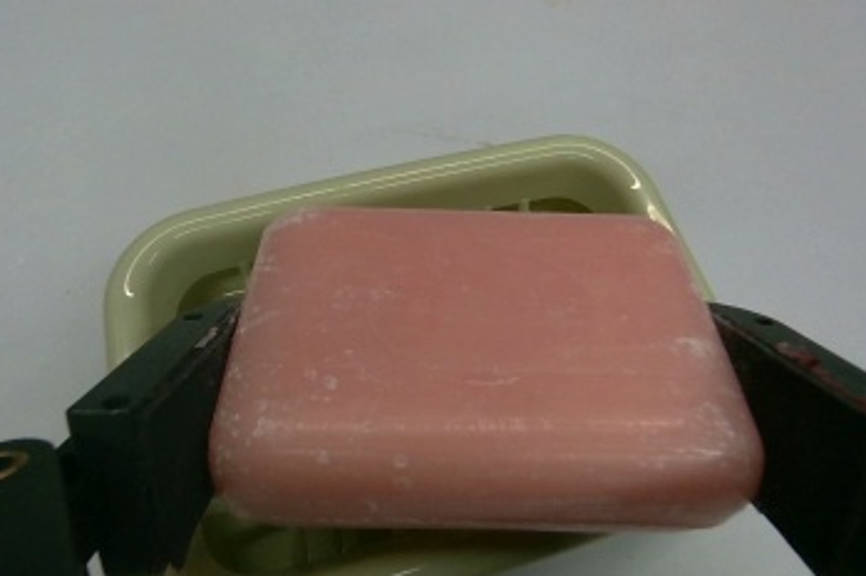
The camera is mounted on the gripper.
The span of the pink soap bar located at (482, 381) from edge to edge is 0.049 m.
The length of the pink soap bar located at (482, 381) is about 0.070 m.
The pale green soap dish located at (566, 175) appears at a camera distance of 0.128 m.
